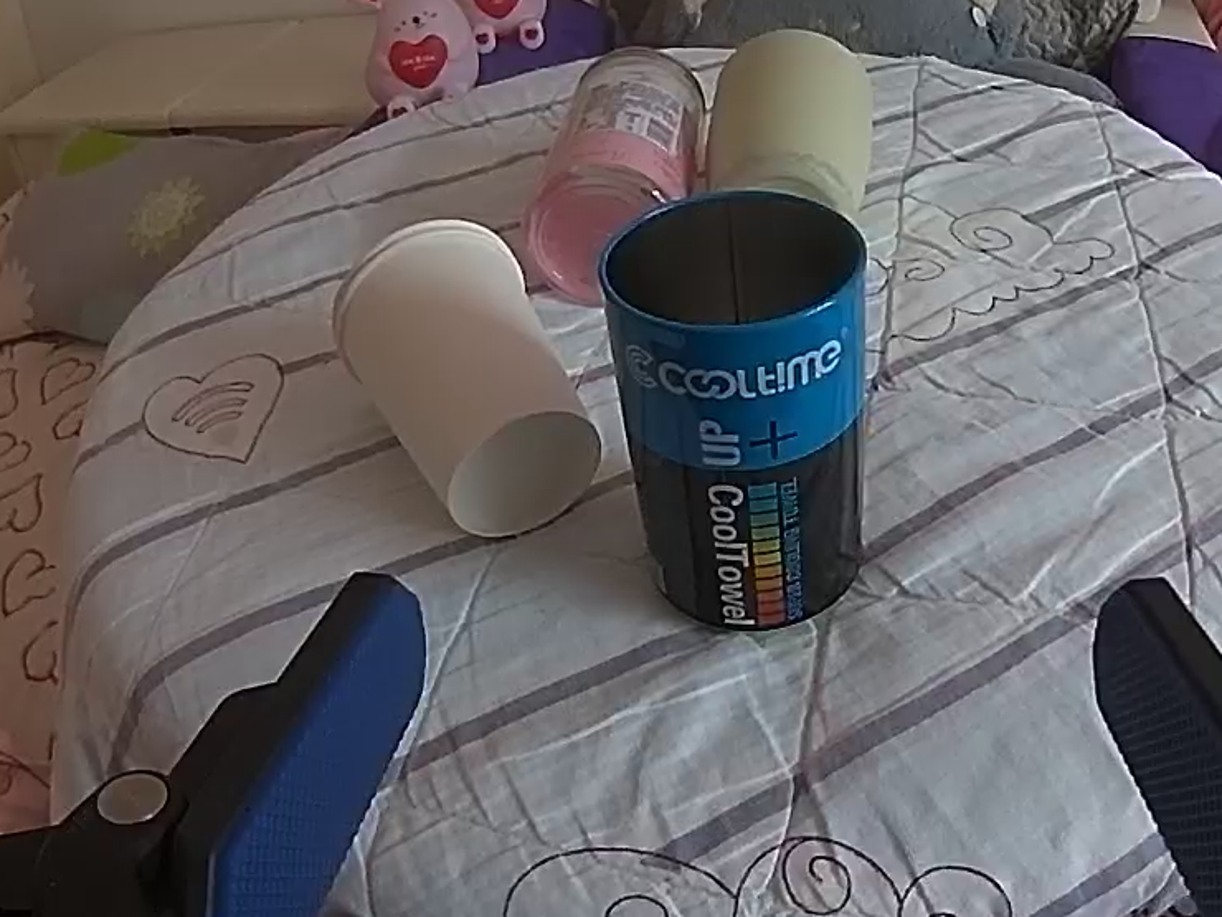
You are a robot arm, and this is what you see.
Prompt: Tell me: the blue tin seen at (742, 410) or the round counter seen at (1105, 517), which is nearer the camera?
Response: The blue tin.

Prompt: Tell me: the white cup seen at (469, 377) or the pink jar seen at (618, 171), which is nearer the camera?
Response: The white cup.

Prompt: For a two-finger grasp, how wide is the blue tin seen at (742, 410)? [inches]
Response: 2.4 inches.

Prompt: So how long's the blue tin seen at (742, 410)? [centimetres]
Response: 12.2 centimetres.

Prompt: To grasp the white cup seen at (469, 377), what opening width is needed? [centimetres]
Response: 6.0 centimetres.

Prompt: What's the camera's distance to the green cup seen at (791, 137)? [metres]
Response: 0.422 metres.

